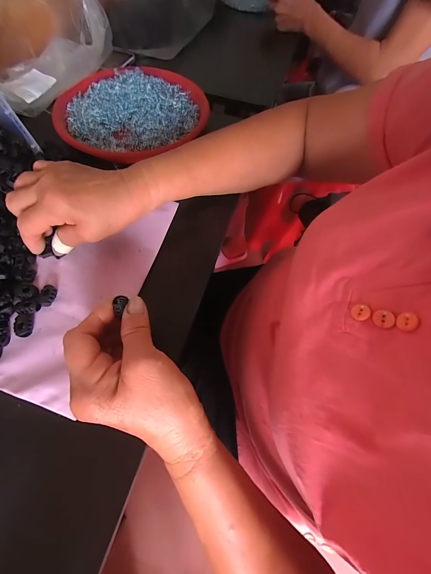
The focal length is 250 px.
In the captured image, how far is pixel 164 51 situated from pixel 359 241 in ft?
1.852

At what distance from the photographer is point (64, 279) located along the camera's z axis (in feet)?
0.904

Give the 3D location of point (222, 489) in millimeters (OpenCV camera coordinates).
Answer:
(4, 143, 193)

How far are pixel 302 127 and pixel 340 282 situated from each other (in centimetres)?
19.5

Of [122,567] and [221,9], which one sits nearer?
[221,9]

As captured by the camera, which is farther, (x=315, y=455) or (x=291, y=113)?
(x=291, y=113)

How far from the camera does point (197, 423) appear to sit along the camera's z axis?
7.56 inches

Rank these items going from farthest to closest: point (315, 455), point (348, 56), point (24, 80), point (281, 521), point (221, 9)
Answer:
1. point (221, 9)
2. point (348, 56)
3. point (24, 80)
4. point (281, 521)
5. point (315, 455)

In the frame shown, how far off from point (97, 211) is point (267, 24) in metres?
0.755

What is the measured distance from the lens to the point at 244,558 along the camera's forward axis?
19.2cm

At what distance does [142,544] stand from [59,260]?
37.82 inches

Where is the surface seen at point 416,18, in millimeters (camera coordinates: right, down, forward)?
(357, -480, 442)

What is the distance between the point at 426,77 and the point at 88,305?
0.355 metres

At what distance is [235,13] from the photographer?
61.8 centimetres

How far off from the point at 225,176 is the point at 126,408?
0.250 meters

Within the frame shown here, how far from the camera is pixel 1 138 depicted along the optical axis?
0.944 feet

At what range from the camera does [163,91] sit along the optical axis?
0.377 meters

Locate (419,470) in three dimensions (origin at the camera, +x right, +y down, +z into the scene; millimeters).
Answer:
(102, 91, 142)

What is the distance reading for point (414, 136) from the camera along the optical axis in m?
0.204

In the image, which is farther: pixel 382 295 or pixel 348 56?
pixel 348 56

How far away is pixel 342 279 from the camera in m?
0.206

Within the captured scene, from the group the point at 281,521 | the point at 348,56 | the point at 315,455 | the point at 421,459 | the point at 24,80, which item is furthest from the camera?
the point at 348,56

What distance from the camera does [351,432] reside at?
0.547 feet
